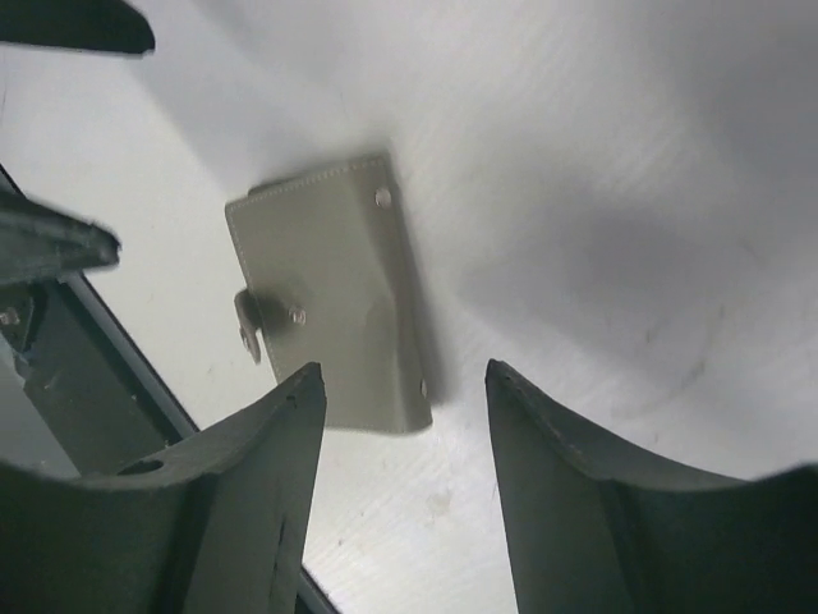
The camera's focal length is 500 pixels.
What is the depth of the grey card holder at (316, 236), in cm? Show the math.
Actual size: about 10.4 cm
Edges: (305, 175), (343, 427)
Size in the image = sqrt((343 - 305)^2 + (427 - 175)^2) = 255 px
Distance from the camera = focal length * actual size / size in the image = 500 * 10.4 / 255 = 20.4 cm
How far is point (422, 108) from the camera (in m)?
0.172
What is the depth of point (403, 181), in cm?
18.3
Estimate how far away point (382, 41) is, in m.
0.172
